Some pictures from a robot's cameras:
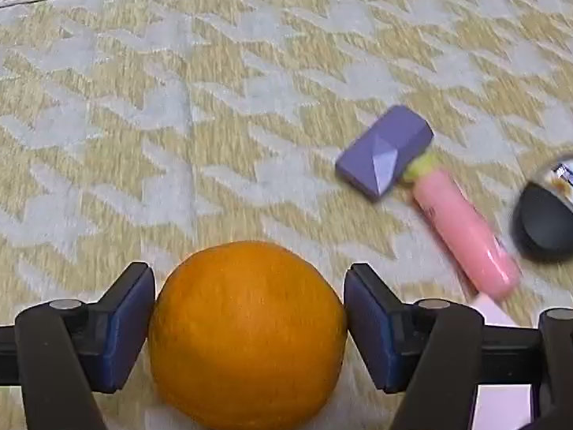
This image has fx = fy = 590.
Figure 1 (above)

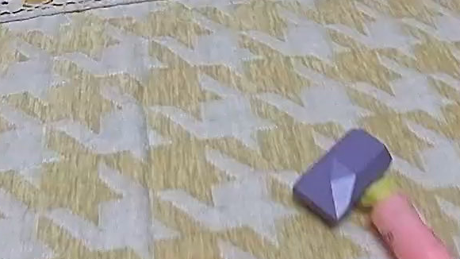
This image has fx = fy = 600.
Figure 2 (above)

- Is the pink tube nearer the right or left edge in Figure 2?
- right
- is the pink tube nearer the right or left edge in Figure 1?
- right
